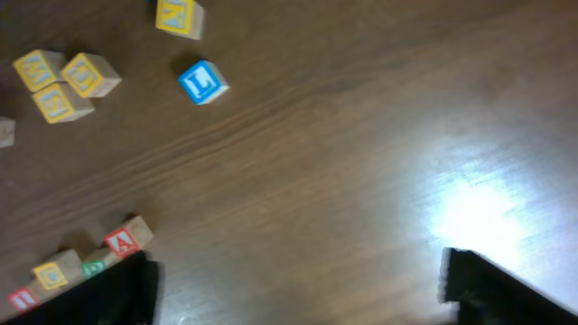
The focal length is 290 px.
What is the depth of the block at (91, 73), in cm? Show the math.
Physical span ≈ 4.2 cm
Edges: (75, 90), (105, 60)
Apparent span = √((105 − 75)² + (90 − 60)²) = 42 px
Distance = focal length × physical span ÷ apparent span = 290 × 4.2 ÷ 42 = 29.0 cm
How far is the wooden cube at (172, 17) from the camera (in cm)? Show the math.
Physical span ≈ 4.0 cm
Edges: (156, 16), (202, 20)
Apparent span = √((202 − 156)² + (20 − 16)²) = 46 px
Distance = focal length × physical span ÷ apparent span = 290 × 4.0 ÷ 46 = 25.2 cm
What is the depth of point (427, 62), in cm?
28.9
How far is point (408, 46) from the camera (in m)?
0.29
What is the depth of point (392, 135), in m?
0.31
